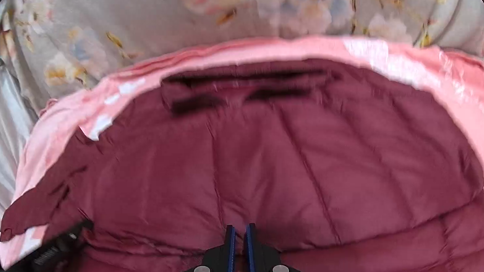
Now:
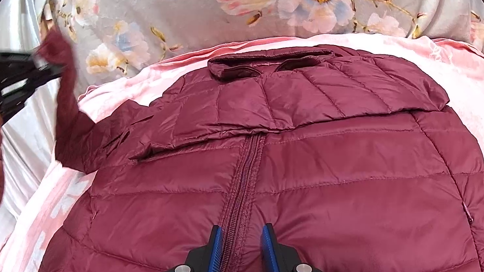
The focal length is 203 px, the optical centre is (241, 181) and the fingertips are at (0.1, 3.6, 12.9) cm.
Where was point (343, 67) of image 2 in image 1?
[346, 108]
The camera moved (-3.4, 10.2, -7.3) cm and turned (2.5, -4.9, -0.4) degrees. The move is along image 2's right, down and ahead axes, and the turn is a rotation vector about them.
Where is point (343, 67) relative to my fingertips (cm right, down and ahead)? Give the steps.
Same point in image 1: (346, 108)
Lens distortion: too large to triangulate
Estimated depth ≈ 22.7 cm
Right of the camera ≈ 14.4 cm
Down from the camera ≈ -16.2 cm
Offset = (right, down, depth) - fingertips = (14.4, -16.2, 22.7) - (0.1, 3.6, 12.9) = (14.3, -19.8, 9.8) cm
Would closing now pinch that exact spot? no
